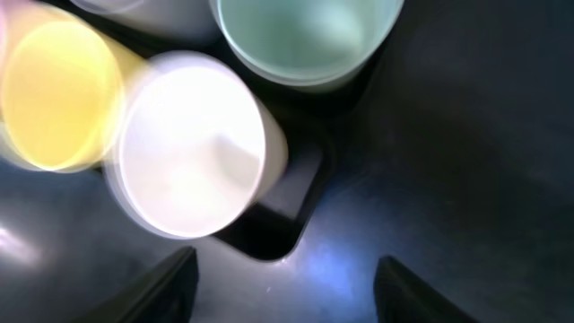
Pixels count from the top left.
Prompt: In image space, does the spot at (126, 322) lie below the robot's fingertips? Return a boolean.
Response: True.

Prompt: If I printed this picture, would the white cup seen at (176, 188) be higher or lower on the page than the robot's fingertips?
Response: In the picture, the white cup seen at (176, 188) appears higher than the robot's fingertips.

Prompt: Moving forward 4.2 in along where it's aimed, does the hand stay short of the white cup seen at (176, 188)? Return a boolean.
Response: False

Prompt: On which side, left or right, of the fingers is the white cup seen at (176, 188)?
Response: My answer: left.

